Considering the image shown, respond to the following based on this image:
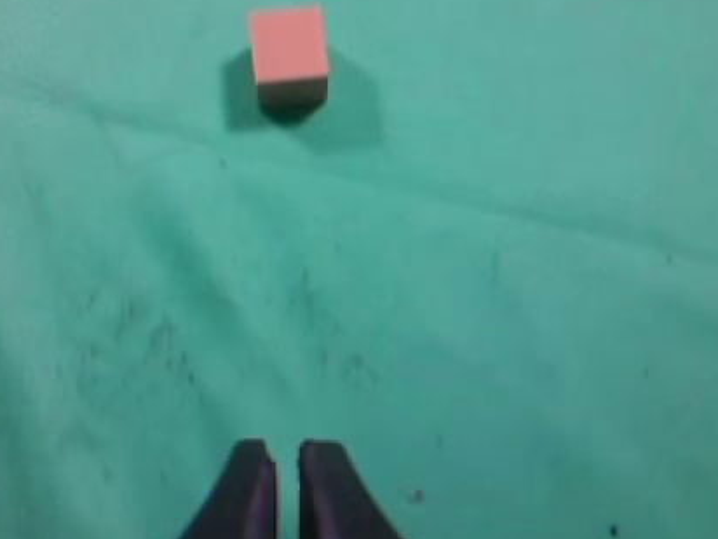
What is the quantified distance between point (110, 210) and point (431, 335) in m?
0.148

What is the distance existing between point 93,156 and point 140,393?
0.106 meters

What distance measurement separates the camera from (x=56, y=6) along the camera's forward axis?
1.247ft

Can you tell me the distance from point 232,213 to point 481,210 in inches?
4.25

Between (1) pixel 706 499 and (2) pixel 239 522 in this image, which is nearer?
(2) pixel 239 522

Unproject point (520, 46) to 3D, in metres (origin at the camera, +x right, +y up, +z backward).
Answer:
(0.072, 0.100, -0.390)

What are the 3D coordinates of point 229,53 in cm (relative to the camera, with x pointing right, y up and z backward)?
(-5.8, 9.7, -38.1)

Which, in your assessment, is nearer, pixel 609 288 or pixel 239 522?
pixel 239 522

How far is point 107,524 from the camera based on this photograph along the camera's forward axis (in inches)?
13.34

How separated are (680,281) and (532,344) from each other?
6.8 centimetres

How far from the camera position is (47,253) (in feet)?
1.174

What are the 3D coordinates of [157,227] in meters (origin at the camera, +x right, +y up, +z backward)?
(-0.087, 0.018, -0.364)

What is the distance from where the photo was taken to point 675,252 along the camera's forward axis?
37.7 centimetres

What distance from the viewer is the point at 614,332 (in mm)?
369

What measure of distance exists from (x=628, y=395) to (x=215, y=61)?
0.228 m

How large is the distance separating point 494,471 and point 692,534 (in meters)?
0.081

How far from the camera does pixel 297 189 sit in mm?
372

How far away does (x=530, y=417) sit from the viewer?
36.0 centimetres

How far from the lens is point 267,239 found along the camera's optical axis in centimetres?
36.6

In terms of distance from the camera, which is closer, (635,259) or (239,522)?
(239,522)

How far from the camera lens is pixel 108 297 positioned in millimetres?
356
